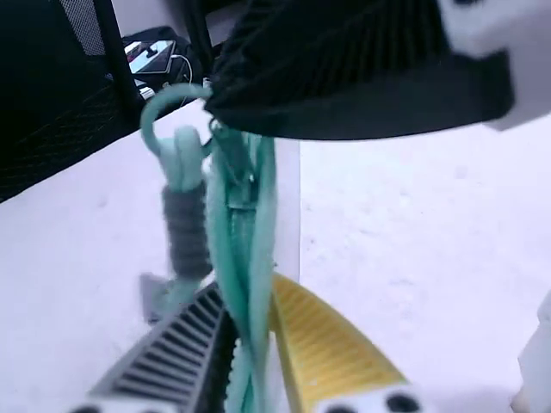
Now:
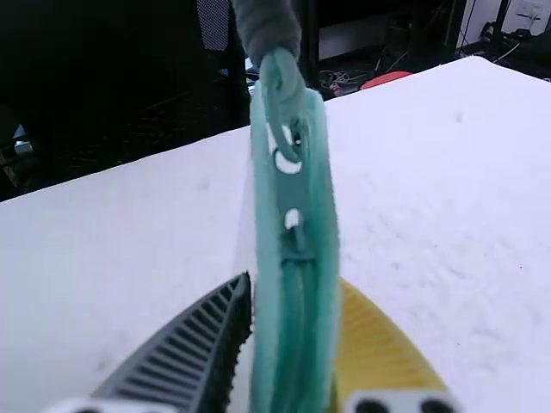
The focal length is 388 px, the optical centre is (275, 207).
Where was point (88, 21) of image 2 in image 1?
out of view
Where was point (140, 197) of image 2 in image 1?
[33, 230]
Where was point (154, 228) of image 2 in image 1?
[54, 260]
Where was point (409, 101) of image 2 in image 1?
hidden
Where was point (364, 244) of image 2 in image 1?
[278, 227]
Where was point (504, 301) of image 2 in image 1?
[413, 250]
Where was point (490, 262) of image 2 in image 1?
[395, 217]
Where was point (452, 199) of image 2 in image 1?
[353, 165]
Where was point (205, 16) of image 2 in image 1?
[74, 22]
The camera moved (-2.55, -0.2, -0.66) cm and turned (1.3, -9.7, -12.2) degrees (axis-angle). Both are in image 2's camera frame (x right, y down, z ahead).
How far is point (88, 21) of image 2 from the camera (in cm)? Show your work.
Match in image 1: out of view, so can't triangulate
Depth ≈ 64.9 cm
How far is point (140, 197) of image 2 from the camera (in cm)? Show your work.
Match in image 1: (33, 230)
Lens distortion: small
Corrected for the turn = (33, 230) rotated by (-1.3, 9.7, 12.2) degrees = (115, 196)
Disparity in x = 115 - 140 = -25 px
Pixels from centre = 115 - 275 = -160 px
Depth = (focal length × move right - pixels from centre × move ahead) / disparity = (388 × (-2.55) - (-160) × (-0.66)) / (-25) = (-989.4 - 105.6) / (-25) = -1095 / (-25) = 43.8 cm
